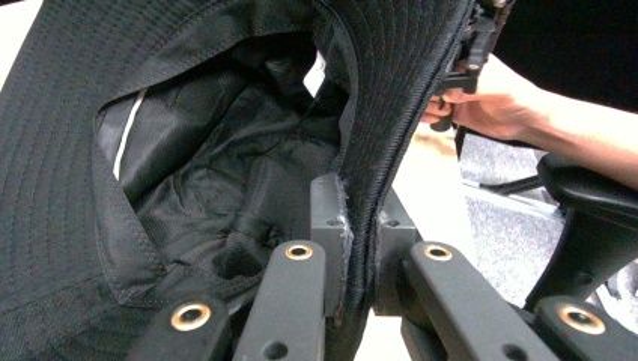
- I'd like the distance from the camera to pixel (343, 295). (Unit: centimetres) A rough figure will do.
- 8 centimetres.
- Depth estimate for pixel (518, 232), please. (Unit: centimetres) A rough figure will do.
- 128 centimetres.
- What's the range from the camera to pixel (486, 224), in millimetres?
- 1279 millimetres.
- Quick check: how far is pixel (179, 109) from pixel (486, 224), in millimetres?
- 1298 millimetres.
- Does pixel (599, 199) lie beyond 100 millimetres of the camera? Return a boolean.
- True
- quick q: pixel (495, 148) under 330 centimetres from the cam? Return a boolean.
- True
